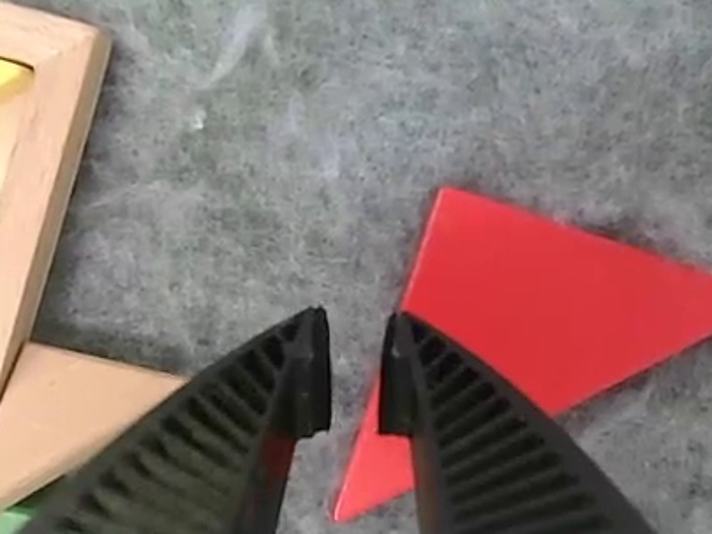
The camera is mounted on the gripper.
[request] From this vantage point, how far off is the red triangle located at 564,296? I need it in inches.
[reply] 6.0 in
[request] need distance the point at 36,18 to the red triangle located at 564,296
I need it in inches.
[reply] 4.5 in
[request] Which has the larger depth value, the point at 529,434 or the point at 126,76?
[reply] the point at 126,76
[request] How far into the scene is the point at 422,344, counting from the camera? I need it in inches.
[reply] 5.0 in
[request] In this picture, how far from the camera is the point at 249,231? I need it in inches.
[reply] 6.3 in
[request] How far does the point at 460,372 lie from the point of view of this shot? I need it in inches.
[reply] 4.6 in
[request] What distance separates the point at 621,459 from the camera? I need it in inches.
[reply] 6.3 in
